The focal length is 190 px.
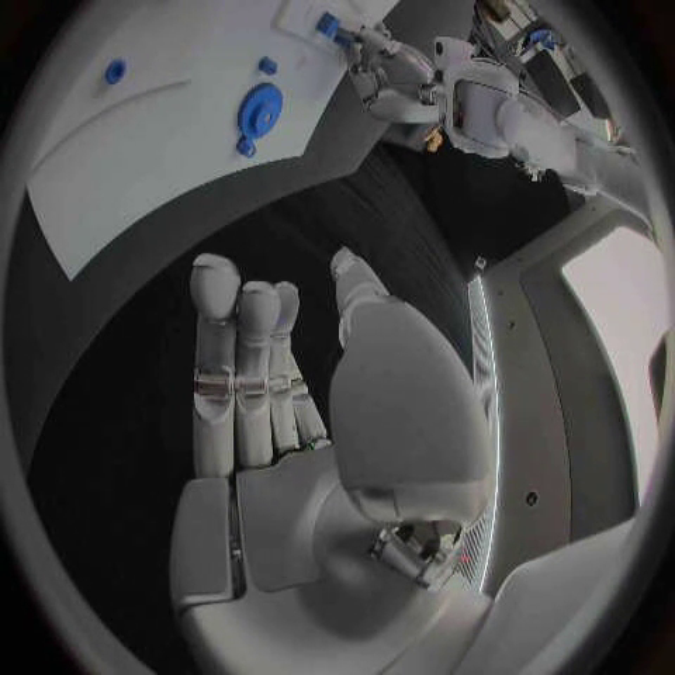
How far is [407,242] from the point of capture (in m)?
1.467

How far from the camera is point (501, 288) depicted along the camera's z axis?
69.88 inches

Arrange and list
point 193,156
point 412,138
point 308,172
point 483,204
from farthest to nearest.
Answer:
point 483,204, point 412,138, point 308,172, point 193,156

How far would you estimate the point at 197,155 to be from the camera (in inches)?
5.36

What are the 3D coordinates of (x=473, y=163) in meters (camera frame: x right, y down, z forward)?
(1.748, -1.725, 1.580)

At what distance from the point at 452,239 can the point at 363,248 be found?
2.107 m

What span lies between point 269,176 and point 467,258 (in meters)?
3.040

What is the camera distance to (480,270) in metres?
2.290

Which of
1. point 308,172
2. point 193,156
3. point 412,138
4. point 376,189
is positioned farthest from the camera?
point 376,189

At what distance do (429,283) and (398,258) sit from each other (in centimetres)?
43.7

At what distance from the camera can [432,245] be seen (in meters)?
1.871

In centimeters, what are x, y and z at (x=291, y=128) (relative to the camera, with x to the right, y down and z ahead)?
(-6.2, -25.8, 22.1)

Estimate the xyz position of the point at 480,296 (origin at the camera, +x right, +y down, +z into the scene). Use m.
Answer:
(1.973, -0.440, 2.051)

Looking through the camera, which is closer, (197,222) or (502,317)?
(197,222)

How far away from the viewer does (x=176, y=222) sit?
0.596 feet

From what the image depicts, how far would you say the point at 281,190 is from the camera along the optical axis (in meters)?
0.365

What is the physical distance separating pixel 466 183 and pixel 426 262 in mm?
1323

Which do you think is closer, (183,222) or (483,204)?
(183,222)

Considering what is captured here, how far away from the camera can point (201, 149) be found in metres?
0.135

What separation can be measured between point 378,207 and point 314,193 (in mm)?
637

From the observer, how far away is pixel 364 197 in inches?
49.01

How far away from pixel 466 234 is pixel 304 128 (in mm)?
2875
